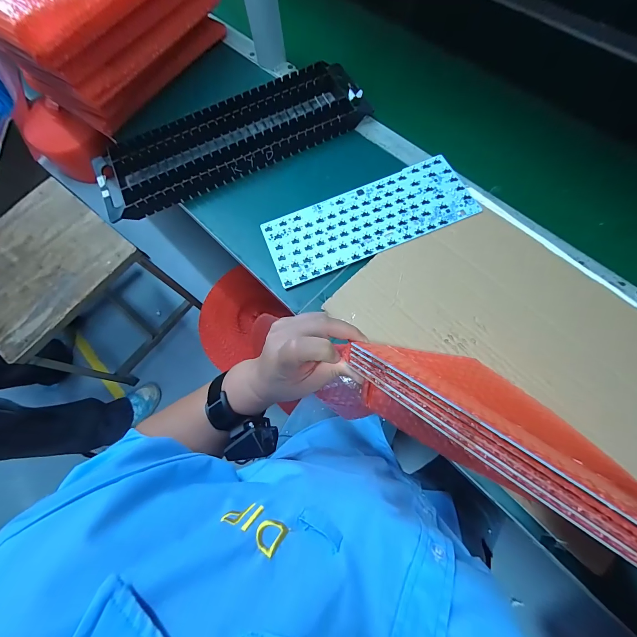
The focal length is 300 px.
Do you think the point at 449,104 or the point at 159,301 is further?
the point at 159,301

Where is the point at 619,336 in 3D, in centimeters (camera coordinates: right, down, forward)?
(37.6, 2.2, 37.4)

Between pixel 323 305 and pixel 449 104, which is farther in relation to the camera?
pixel 449 104

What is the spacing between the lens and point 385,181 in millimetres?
474

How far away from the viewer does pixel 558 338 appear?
1.236ft

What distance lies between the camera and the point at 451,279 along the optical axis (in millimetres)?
407

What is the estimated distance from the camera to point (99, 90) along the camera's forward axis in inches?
18.99

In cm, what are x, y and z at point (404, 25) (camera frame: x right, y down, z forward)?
(15.8, -53.6, 54.8)

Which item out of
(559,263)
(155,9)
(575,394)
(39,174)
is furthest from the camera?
(39,174)

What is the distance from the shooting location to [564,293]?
1.273 feet

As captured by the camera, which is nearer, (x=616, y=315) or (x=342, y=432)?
(x=616, y=315)

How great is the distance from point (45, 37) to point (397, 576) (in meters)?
0.714

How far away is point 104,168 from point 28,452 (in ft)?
2.867

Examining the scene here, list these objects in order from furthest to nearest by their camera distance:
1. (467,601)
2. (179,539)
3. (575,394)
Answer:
(575,394) > (467,601) > (179,539)

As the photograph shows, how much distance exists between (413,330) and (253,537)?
0.948 ft

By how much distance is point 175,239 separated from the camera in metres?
1.260

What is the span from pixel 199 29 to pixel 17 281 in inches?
30.28

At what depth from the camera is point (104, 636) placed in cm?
13.7

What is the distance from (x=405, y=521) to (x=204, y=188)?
52.2cm

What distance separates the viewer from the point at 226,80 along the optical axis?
0.651 meters

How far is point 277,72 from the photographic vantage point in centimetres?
57.5

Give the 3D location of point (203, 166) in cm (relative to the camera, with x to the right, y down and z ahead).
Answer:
(-18.8, -24.9, 49.2)

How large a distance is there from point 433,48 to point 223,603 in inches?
31.80
